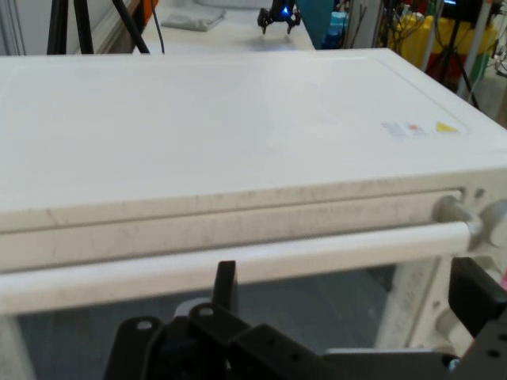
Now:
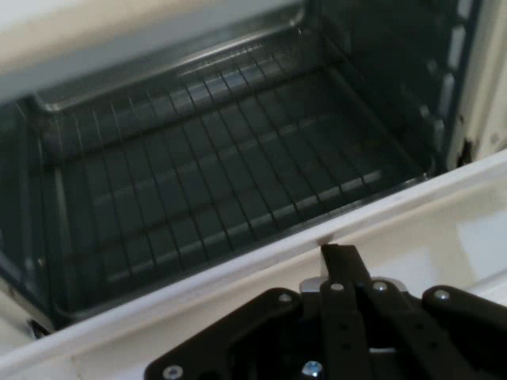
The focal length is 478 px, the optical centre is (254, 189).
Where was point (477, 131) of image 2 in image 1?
[404, 342]
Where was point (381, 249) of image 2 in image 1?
out of view
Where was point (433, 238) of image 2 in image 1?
out of view
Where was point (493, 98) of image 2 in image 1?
[417, 320]
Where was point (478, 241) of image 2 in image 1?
out of view
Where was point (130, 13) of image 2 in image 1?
[189, 221]
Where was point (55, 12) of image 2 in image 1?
[145, 211]
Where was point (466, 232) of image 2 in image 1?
out of view
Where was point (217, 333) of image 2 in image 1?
on the gripper
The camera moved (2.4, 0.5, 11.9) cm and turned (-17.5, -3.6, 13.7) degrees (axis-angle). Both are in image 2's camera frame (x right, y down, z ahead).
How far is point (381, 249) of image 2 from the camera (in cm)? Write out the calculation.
In image 1: out of view, so can't triangulate
Depth by eye ≈ 46.1 cm
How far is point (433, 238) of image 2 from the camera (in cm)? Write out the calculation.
In image 1: out of view, so can't triangulate
Depth by eye ≈ 46.0 cm
